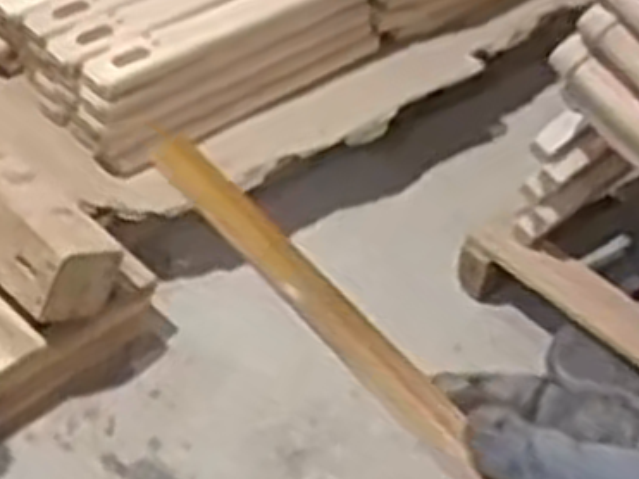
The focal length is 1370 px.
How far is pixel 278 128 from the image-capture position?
2.048 meters

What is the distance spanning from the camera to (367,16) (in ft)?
7.111

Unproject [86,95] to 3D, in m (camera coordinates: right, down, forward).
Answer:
(-0.323, -0.200, 1.879)

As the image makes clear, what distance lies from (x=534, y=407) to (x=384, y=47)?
1784 millimetres

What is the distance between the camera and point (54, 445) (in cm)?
173.5

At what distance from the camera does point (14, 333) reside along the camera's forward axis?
5.714 ft

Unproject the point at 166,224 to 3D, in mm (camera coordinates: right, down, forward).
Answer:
(-218, -21, 1930)

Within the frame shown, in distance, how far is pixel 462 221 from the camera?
216.8cm

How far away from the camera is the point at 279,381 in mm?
1884

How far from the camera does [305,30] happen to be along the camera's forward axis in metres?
2.082

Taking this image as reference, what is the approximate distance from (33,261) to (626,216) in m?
0.886

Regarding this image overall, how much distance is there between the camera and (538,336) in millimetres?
2015

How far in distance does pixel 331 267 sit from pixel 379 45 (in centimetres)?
38.7

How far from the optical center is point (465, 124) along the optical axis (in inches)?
88.82

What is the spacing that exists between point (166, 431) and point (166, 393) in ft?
0.206

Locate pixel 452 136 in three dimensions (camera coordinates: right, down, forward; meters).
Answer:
(0.210, -0.165, 2.247)
